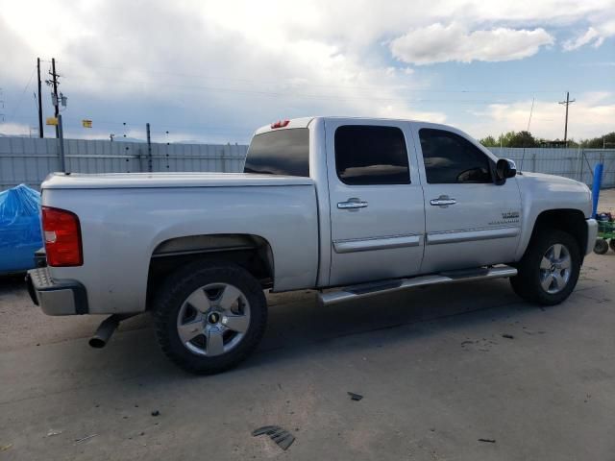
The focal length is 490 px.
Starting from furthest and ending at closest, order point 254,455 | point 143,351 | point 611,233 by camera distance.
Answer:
point 611,233, point 143,351, point 254,455

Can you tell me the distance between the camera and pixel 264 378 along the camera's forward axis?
11.9ft

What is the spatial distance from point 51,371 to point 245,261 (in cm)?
169

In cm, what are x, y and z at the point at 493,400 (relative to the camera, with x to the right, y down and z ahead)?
(124, 113, 329)

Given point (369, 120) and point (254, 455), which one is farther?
point (369, 120)

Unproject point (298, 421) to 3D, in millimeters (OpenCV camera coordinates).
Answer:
(-56, 1178, 3037)

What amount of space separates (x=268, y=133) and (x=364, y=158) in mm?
1243

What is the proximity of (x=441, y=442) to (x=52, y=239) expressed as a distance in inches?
106

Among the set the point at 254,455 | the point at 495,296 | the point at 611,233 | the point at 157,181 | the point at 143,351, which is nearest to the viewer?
the point at 254,455

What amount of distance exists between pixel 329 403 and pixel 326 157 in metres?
1.92

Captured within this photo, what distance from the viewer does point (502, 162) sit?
187 inches

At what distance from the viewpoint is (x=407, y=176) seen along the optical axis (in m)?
4.36

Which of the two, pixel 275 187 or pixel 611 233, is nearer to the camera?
pixel 275 187

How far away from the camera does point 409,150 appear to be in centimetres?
443

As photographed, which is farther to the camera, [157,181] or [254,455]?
[157,181]

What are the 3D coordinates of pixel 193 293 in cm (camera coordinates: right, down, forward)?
(-81, 45, 351)

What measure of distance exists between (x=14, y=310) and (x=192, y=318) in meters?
2.75

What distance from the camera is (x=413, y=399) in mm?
3303

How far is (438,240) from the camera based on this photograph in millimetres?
4441

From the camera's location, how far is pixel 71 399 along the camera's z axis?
3.33m

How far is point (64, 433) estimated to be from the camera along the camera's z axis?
2912 millimetres

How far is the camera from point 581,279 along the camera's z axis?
6.63 m

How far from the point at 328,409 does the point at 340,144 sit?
83.7 inches
